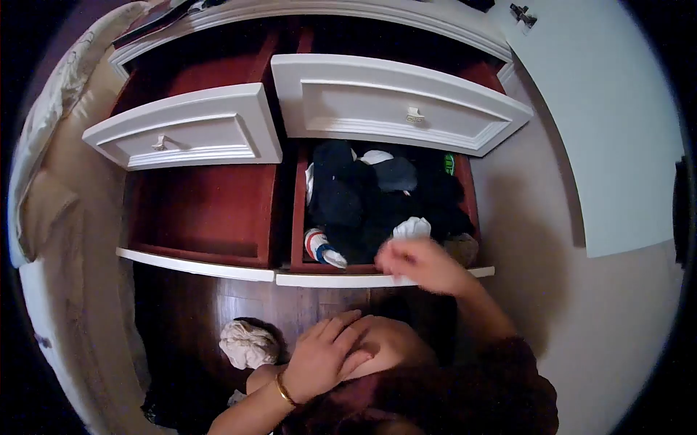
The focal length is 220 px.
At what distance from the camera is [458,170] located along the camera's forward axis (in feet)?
1.71

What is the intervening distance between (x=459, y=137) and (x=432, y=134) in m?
0.06

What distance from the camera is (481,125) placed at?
0.36 metres

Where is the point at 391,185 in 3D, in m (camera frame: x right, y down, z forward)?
(0.091, -0.058, 0.469)

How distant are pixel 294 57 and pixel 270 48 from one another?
10.4 centimetres

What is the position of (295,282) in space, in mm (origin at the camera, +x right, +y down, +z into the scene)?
(-93, 119, 364)

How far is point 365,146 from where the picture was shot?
0.49 meters

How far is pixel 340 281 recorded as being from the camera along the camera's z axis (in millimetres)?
367

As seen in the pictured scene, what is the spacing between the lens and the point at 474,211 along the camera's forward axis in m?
0.48

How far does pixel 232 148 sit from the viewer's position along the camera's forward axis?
0.35 metres

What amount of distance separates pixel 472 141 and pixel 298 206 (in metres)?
0.39

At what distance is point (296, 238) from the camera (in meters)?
0.42

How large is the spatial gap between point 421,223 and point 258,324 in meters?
0.54

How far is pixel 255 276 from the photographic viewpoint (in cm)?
36.5

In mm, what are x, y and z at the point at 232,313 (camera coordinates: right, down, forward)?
(-377, 326, 594)

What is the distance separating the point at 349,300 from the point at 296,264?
30.6 centimetres

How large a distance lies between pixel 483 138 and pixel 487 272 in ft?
0.94

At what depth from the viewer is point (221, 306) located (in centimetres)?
59.3
